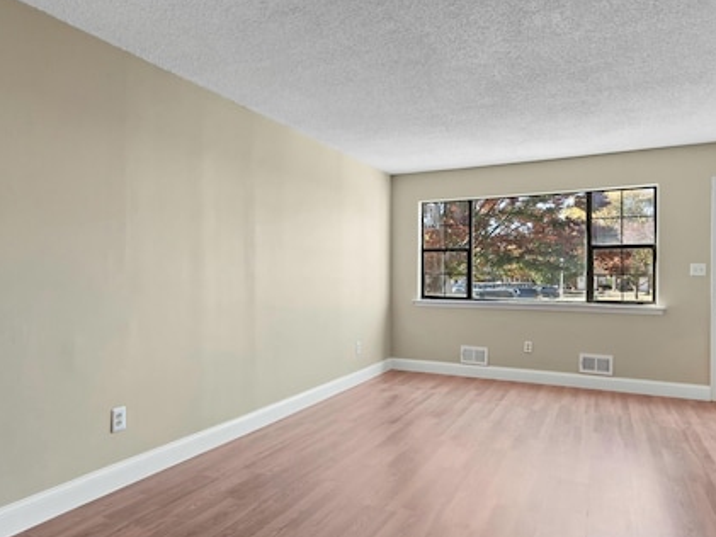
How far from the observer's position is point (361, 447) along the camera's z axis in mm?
3548

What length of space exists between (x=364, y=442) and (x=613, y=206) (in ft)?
12.1

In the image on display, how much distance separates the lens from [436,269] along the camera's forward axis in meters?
6.44

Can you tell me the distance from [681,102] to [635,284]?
2.09 metres

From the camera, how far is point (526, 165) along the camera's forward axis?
232 inches

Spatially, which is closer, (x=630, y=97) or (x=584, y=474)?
(x=584, y=474)

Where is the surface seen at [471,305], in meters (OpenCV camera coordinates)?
(1.28, 0.43, 6.10)

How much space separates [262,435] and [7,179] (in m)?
2.36

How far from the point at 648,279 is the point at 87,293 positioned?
5109 millimetres

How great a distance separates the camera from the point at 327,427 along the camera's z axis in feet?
13.1

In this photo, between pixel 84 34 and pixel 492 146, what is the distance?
12.0 ft

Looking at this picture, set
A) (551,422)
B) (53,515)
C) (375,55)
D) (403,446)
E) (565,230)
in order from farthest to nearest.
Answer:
(565,230)
(551,422)
(403,446)
(375,55)
(53,515)

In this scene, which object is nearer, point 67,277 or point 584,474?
point 67,277

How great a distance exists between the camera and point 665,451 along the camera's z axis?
3.61m

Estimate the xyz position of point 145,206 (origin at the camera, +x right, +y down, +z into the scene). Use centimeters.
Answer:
(-123, -36, 299)

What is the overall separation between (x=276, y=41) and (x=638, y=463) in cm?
330

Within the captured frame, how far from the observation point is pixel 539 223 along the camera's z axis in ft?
19.5

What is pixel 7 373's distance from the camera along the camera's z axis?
2.23 m

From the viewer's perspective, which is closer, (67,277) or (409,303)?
(67,277)

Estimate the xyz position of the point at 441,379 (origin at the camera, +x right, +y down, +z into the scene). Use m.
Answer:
(0.91, 1.24, 5.87)

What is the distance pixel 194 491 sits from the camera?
8.99ft

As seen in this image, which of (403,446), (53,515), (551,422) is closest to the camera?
(53,515)

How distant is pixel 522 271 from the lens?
6018mm
